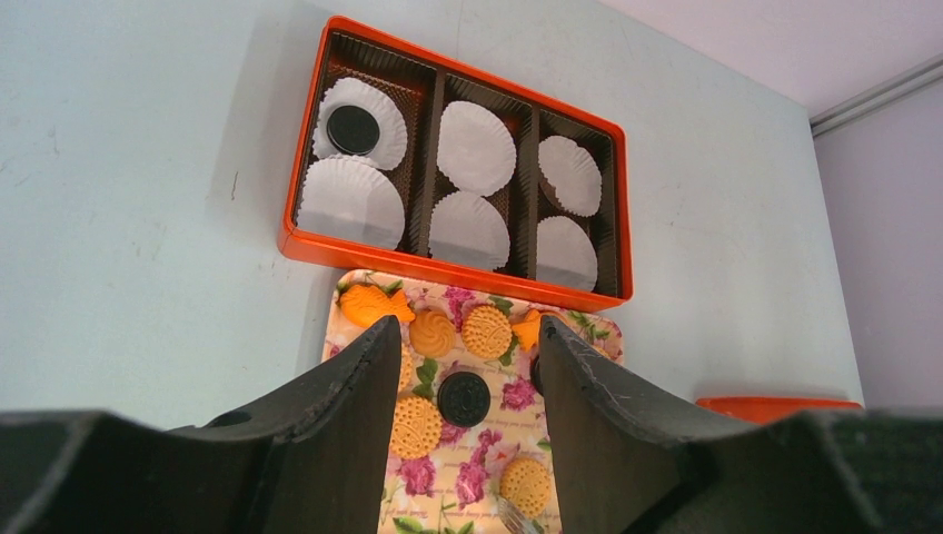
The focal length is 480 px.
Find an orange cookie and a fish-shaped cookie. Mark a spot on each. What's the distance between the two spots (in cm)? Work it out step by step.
Orange cookie: at (486, 327), depth ≈ 43.0 cm
Fish-shaped cookie: at (365, 303), depth ≈ 38.1 cm
Gap across the image ≈ 10.1 cm
Depth gap = 43.0 − 38.1 = 4.9 cm
Total distance = √(gap across the image² + depth gap²) = √(10.1² + 4.9²) = 11.2 cm
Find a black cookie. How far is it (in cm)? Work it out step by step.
Pixel: (463, 392)
Opposite edges: (463, 372), (463, 426)
Size in the image = 426 − 372 = 54 px
True size ≈ 4.4 cm
Distance from the camera = focal length × true size / size in the image = 480 × 4.4 / 54 = 39.1 cm
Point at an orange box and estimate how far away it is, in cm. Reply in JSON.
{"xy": [449, 80], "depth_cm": 45.3}
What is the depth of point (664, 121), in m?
0.645
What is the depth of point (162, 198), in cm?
35.1
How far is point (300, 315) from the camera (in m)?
0.375
